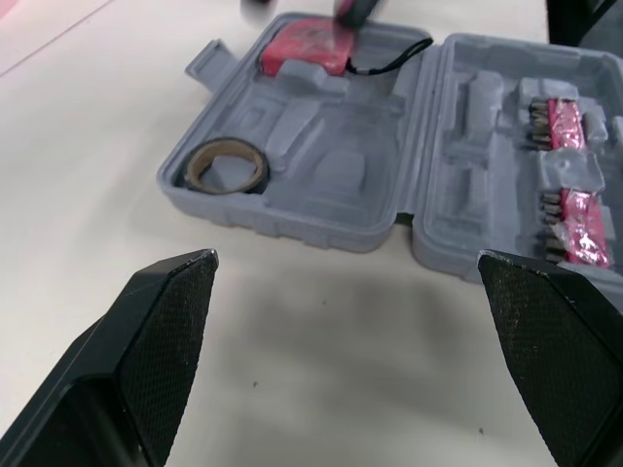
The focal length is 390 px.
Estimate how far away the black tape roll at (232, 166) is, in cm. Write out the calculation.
True span ≈ 4.3 cm
Edge pixels: (187, 166), (268, 166)
Span in pixels = 268 - 187 = 81 px
Distance from the camera = focal length · true span / span in pixels = 390 · 4.3 / 81 = 20.7 cm
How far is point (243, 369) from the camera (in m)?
0.153
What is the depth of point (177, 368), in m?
0.075
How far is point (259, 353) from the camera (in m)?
0.156
